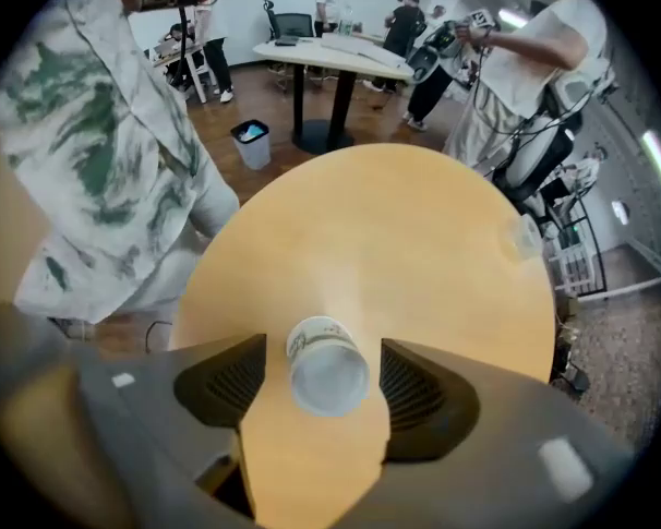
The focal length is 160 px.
Q: How much larger is the depth of pixel [398, 137] than that of pixel [297, 192]?
A: 1.17 m
Q: Between the cup at pixel [328, 363] and pixel [328, 313], what's the distance?
A: 0.09 m
Q: Which is further off, the cup at pixel [328, 363] or pixel [219, 319]?
A: pixel [219, 319]
Q: Calculate the distance from pixel [245, 397] to pixel [297, 192].
A: 0.23 m
Q: What's the camera depth reading for pixel [227, 298]?
A: 0.17 m
Q: How far back from the lens is pixel [301, 219]?
A: 0.21 m
